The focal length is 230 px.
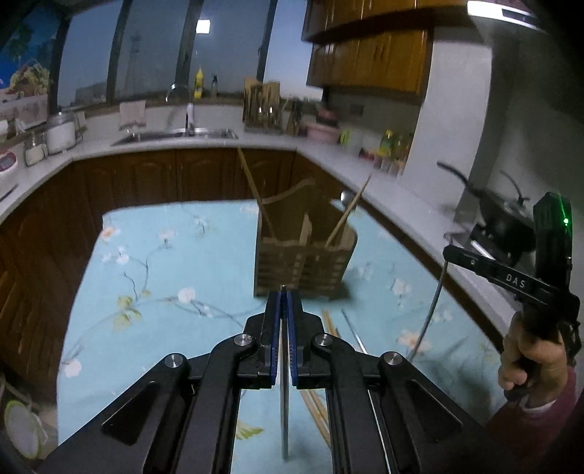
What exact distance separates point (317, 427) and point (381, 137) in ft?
5.08

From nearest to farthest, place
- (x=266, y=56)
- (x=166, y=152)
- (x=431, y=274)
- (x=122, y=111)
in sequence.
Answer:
(x=431, y=274) < (x=166, y=152) < (x=122, y=111) < (x=266, y=56)

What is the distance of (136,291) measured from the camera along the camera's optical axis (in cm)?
32.2

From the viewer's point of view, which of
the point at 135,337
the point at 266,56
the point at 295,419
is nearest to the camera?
the point at 295,419

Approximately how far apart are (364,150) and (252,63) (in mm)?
1192

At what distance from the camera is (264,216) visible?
32.5 centimetres

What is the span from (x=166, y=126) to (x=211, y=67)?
0.62m

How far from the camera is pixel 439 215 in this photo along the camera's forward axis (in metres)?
0.73

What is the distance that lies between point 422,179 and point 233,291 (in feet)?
2.98

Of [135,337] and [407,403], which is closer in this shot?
[407,403]

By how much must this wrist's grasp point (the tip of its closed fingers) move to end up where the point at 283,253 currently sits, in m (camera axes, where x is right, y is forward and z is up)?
(0.003, 0.190, 0.015)

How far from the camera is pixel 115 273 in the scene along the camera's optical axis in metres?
0.34

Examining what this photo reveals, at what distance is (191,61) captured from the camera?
1.28 m

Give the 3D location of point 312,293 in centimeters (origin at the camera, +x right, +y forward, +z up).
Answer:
(5.4, 37.5, -9.3)

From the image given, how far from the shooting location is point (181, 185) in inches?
47.43

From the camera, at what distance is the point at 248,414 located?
0.674 feet

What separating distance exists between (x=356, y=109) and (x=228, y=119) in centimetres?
99.8

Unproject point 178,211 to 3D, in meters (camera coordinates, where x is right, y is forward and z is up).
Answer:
(-0.271, 0.551, 0.075)

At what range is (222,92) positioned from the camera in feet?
4.96

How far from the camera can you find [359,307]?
1.242ft

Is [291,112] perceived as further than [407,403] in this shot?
Yes

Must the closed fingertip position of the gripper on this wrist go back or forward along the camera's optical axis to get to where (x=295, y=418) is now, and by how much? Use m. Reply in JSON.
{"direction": "forward", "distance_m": 0.078}

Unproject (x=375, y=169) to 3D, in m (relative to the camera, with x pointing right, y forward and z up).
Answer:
(0.522, 1.128, 0.386)

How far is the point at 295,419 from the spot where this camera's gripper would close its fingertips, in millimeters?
199

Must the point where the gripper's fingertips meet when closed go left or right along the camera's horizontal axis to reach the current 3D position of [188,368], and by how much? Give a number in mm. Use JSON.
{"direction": "left", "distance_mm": 32}

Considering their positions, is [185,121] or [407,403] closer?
[407,403]

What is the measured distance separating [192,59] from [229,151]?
1.04m
